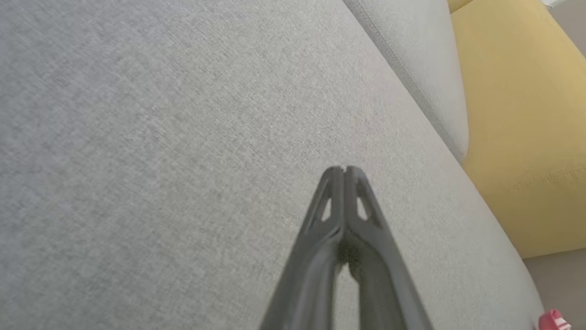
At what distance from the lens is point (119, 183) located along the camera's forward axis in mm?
150

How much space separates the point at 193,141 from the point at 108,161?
40 mm

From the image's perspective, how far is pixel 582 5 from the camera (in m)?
1.337

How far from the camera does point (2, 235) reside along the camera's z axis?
0.405ft

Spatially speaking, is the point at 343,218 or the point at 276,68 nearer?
the point at 343,218

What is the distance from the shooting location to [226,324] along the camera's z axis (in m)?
0.165

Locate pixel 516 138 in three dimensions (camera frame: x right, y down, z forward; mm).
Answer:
(538, -63, 742)

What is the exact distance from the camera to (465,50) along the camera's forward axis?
1150 mm

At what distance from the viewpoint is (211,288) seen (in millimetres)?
164

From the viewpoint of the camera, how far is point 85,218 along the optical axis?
14.0 cm

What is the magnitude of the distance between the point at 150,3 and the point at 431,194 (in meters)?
0.307

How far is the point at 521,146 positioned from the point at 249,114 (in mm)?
758

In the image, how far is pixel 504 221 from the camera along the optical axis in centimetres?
74.2

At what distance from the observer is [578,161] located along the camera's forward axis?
617 mm

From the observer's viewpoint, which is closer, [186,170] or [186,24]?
[186,170]

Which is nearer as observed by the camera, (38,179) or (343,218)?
(343,218)

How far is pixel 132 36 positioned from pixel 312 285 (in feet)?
0.520

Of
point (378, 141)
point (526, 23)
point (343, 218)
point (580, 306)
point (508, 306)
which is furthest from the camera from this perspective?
point (526, 23)

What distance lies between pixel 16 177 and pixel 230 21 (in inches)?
5.77

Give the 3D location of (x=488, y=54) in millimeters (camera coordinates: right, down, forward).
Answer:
(660, -374, 1042)

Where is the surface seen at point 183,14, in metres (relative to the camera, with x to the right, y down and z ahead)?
(-0.062, -0.086, 0.198)

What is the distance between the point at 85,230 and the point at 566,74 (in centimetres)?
105.0

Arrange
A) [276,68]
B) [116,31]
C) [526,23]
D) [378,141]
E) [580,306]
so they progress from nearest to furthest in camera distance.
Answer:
[116,31] < [276,68] < [378,141] < [580,306] < [526,23]
